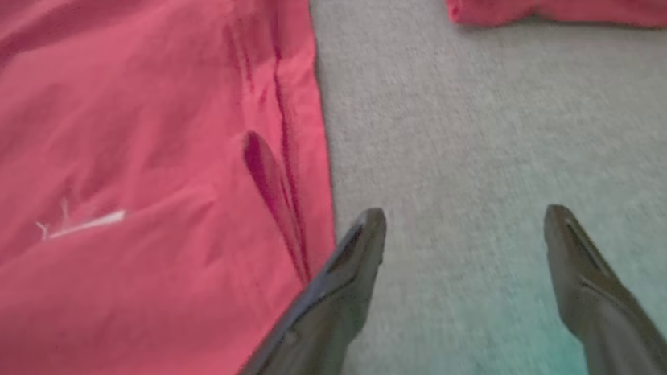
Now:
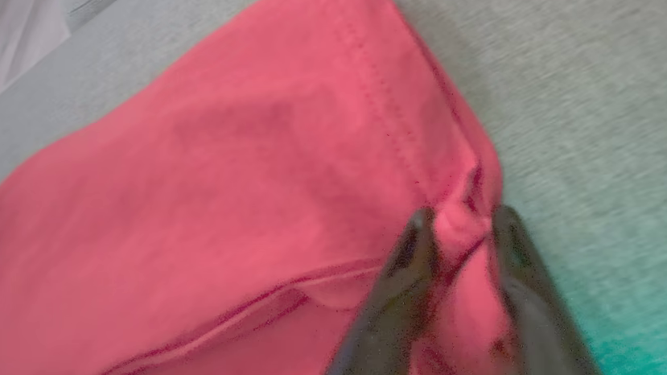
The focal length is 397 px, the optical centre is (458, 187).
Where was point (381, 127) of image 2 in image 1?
[238, 64]
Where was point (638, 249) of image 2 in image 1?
[357, 161]
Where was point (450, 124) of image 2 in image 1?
[283, 75]
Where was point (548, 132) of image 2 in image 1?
[339, 95]
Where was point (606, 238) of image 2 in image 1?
[343, 152]
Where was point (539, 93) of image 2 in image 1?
[344, 75]
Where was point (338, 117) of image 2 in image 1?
[214, 52]
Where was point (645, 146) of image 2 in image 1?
[386, 113]
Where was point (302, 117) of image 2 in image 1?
[191, 47]
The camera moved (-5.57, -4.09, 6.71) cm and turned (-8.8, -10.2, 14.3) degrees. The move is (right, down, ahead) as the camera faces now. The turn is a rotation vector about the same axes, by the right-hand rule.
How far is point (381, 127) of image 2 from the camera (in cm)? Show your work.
Same point in image 1: (238, 64)
Lens distortion: small
Corrected for the turn = (238, 64) rotated by (8.8, 10.2, -14.3) degrees = (285, 57)
Disparity in x = 285 - 381 = -96 px
Pixels from centre = 285 - 458 = -173 px
Depth = (focal length * move right - pixels from centre * move ahead) / disparity = (397 * (-5.57) - (-173) * 6.71) / (-96) = (-2211.29 - (-1160.83)) / (-96) = -1050.46 / (-96) = 10.9 cm
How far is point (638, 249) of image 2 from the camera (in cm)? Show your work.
Same point in image 1: (357, 161)
Lens distortion: small
Corrected for the turn = (357, 161) rotated by (8.8, 10.2, -14.3) degrees = (417, 118)
Disparity in x = 417 - 638 = -221 px
Pixels from centre = 417 - 458 = -41 px
Depth = (focal length * move right - pixels from centre * move ahead) / disparity = (397 * (-5.57) - (-41) * 6.71) / (-221) = (-2211.29 - (-275.11)) / (-221) = -1936.18 / (-221) = 8.8 cm
